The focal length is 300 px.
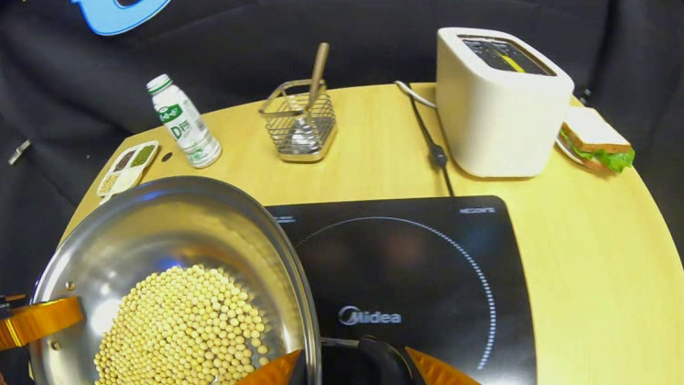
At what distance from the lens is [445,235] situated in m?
0.258

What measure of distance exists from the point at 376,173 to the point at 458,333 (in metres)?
0.268

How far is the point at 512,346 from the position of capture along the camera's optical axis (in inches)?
6.76

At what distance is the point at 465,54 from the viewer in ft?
0.924

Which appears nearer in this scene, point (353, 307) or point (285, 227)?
point (353, 307)

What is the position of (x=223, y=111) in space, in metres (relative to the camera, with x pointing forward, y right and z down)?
(0.671, -0.292, -0.235)

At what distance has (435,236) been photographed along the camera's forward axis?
26.1cm

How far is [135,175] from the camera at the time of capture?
52.8 centimetres

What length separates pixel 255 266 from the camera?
0.613 ft

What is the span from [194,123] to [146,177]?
0.221 m

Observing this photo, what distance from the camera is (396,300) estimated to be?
0.224 meters

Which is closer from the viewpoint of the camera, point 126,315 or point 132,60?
point 126,315

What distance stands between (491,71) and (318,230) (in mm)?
253

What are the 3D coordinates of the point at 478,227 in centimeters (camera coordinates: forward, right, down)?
(25.5, 12.8, 3.5)

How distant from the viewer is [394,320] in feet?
0.695

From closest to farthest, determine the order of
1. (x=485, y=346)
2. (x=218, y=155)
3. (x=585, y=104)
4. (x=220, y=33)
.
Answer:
1. (x=485, y=346)
2. (x=218, y=155)
3. (x=220, y=33)
4. (x=585, y=104)

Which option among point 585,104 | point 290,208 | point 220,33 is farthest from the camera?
point 585,104

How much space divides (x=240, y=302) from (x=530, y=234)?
0.306 metres

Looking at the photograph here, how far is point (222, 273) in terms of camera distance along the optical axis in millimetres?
208

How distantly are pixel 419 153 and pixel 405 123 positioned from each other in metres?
0.093

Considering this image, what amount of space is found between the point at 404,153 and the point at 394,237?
0.200 metres

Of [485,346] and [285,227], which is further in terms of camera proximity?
[285,227]

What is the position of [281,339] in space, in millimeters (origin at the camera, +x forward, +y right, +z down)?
(162, -39, 104)
